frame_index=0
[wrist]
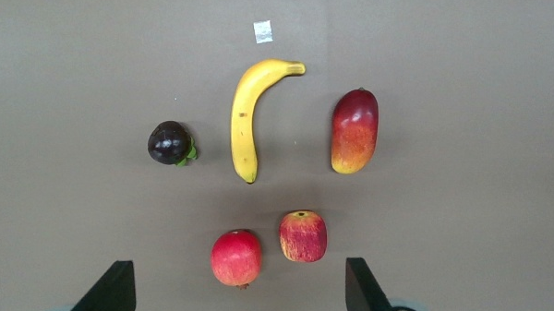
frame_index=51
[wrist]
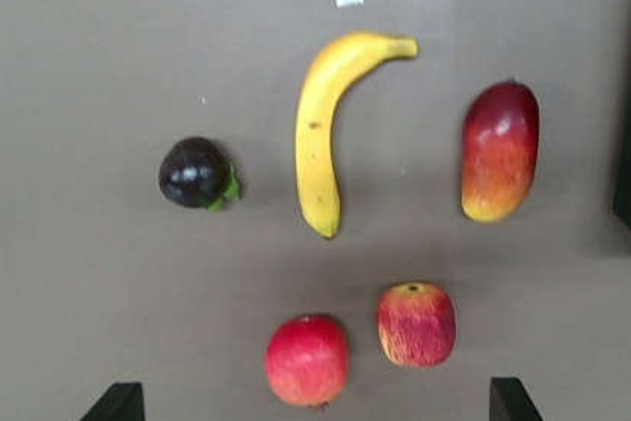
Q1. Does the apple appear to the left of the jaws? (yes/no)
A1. No

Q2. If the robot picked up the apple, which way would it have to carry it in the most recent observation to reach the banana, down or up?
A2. up

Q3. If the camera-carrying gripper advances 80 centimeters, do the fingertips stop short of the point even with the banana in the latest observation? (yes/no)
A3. No

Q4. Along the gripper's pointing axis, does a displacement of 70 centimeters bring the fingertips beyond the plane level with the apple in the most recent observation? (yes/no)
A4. Yes

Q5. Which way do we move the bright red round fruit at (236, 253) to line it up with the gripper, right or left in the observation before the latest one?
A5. right

